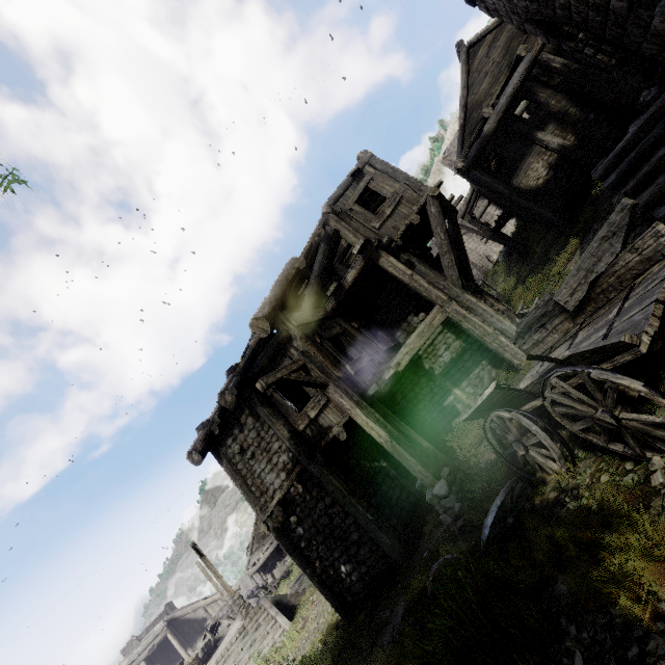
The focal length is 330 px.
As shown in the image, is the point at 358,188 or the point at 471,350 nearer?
the point at 471,350

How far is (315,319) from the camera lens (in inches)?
378

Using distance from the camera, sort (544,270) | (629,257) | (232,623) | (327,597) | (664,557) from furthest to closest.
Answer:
(232,623) → (544,270) → (327,597) → (629,257) → (664,557)

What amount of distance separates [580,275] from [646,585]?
336 centimetres

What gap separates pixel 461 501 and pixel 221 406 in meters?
6.67

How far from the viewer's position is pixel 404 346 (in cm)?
962

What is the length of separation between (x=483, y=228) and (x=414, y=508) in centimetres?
2339

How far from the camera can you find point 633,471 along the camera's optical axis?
3.31 m

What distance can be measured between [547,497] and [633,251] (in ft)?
10.3

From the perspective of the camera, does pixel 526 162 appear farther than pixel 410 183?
Yes

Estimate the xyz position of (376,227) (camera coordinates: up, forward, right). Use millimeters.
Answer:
(3747, 11812, 1569)

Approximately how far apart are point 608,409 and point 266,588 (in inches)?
1329

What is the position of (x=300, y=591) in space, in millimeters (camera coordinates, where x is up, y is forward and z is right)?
(-15253, 19562, -1865)

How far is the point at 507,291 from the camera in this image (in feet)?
69.3

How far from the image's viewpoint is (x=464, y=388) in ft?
36.9

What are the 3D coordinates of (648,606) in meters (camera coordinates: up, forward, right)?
(-1.90, 2.31, 2.19)

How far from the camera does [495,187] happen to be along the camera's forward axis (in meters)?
15.0

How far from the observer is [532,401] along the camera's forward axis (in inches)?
174

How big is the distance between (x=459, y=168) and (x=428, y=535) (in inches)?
605

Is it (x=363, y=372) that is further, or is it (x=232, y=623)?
(x=232, y=623)

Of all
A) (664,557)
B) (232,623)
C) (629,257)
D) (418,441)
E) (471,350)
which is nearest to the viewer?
(664,557)

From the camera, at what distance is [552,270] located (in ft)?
41.3

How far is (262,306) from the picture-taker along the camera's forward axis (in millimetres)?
8586
